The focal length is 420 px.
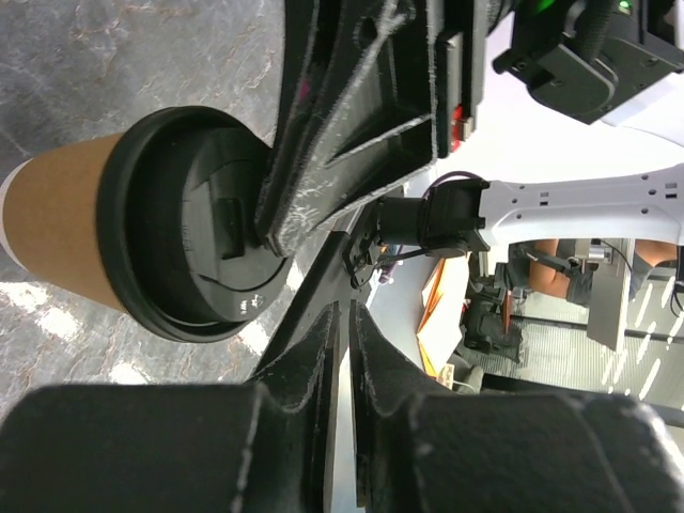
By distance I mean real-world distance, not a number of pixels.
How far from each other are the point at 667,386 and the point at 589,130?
470.7cm

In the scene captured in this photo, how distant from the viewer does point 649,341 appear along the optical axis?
4.24 meters

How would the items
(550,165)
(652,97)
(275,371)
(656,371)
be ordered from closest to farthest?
(275,371)
(652,97)
(550,165)
(656,371)

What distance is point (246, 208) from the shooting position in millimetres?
155

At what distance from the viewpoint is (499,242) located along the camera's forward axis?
46.8 cm

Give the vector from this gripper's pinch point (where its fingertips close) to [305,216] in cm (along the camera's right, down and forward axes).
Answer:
(-1.4, -3.4, 0.5)

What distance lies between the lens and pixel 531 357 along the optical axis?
439.7 cm

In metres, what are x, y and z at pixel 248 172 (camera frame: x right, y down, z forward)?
(-0.037, -0.032, 0.155)

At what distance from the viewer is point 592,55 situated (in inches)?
8.12

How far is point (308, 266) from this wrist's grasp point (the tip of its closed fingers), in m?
0.27

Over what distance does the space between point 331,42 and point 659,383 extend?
5.30 metres

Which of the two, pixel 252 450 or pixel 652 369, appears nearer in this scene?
pixel 252 450

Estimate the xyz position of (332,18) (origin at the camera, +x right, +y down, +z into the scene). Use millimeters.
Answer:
(-6, -87, 151)

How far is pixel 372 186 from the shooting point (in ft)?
0.57

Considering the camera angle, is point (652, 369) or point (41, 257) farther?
point (652, 369)

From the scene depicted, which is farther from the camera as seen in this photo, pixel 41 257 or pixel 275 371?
pixel 41 257

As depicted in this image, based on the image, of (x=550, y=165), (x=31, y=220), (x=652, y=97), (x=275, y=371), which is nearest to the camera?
(x=275, y=371)

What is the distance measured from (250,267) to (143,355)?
0.14m

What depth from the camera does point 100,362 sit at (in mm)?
225

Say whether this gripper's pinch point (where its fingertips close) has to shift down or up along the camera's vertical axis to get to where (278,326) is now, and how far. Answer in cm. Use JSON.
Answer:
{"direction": "down", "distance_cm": 4.3}

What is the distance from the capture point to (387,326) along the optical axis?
2.141 ft

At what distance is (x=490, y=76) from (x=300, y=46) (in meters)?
0.62

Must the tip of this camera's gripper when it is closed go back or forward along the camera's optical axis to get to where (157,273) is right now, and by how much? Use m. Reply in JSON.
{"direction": "back", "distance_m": 0.023}

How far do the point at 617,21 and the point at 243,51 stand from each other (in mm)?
236

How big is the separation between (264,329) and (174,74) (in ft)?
0.68

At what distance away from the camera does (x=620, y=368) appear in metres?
4.30

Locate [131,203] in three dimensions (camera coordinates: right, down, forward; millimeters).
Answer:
(-63, -16, 122)
